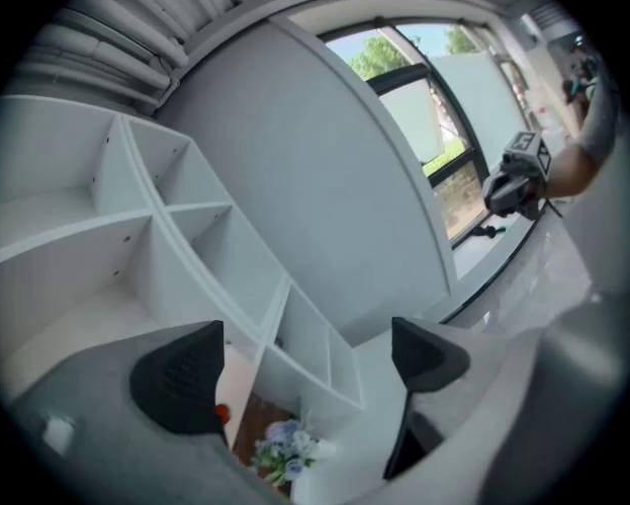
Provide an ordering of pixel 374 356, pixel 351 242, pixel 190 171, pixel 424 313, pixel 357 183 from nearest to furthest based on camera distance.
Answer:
pixel 190 171 → pixel 374 356 → pixel 357 183 → pixel 351 242 → pixel 424 313

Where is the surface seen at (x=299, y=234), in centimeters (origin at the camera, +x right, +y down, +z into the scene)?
(-8.2, -9.9, 82.2)

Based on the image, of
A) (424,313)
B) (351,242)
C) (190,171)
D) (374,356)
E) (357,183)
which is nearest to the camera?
(190,171)

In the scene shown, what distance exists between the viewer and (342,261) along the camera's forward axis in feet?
2.862

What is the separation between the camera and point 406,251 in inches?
33.56

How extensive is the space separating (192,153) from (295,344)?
2.752ft

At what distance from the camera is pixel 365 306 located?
0.972 metres

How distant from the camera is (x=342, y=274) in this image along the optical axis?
0.899 meters

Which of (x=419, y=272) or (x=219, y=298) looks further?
(x=419, y=272)

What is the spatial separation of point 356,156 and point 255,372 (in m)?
0.900

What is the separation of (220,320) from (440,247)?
114.3cm

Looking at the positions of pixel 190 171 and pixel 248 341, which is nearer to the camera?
pixel 248 341

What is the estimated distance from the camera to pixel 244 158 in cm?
68.7

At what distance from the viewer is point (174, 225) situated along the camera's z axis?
0.213m

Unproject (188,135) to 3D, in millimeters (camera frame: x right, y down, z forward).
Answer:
(-761, -710, 614)

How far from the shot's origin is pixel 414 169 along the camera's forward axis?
0.688 meters

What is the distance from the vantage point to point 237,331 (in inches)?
9.85

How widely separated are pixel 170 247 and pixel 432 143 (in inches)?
76.71

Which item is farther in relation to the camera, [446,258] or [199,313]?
[446,258]

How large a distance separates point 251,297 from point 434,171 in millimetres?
1504

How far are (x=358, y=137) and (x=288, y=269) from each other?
82.4 centimetres

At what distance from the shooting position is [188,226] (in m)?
0.329

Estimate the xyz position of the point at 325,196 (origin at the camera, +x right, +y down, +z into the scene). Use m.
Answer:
(0.053, -0.288, 0.759)
